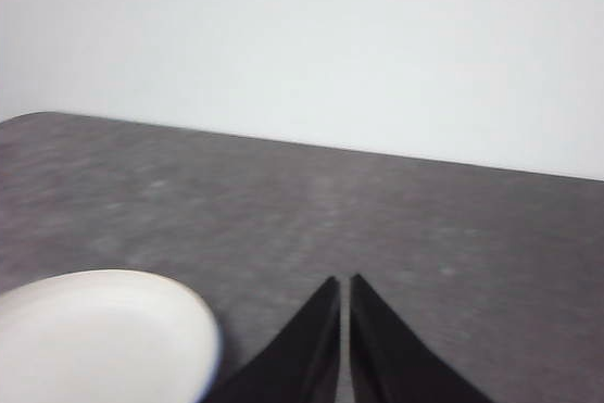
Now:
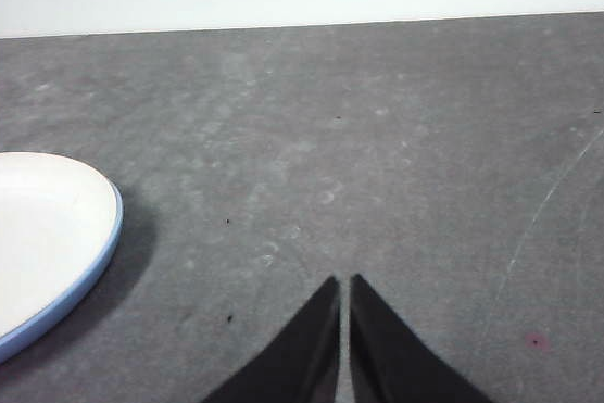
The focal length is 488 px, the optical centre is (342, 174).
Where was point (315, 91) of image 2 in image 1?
[390, 235]
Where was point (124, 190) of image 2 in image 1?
[218, 315]
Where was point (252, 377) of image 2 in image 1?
on the gripper
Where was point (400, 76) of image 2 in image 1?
[469, 232]
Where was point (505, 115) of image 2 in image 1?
[565, 301]
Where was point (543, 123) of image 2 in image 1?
[601, 319]
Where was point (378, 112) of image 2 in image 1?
[445, 272]
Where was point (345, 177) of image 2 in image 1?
hidden
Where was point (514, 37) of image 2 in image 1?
[584, 206]
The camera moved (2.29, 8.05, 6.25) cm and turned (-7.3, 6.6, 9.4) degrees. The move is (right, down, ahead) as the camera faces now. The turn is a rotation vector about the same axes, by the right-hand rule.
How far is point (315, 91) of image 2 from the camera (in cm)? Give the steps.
In image 1: (390, 235)
Lens distortion: small
With the camera's turn undone = (390, 235) rotated by (7.3, -6.6, -9.4) degrees = (338, 169)
Disparity in y = 169 − 91 = 78 px
Pixels from centre = 169 − 174 = -5 px
Depth = (focal length × move down − pixels from centre × move ahead) / disparity = (488 × 8.05 − (-5) × 6.25) / 78 = (3928.4 − (-31.25)) / 78 = 3959.65 / 78 = 50.8 cm
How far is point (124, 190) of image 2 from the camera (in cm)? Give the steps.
In image 1: (218, 315)
Lens distortion: small
With the camera's turn undone = (218, 315) rotated by (7.3, -6.6, -9.4) degrees = (181, 276)
Disparity in y = 276 − 190 = 86 px
Pixels from centre = 276 − 174 = 102 px
Depth = (focal length × move down − pixels from centre × move ahead) / disparity = (488 × 8.05 − 102 × 6.25) / 86 = (3928.4 − 637.5) / 86 = 3290.9 / 86 = 38.3 cm
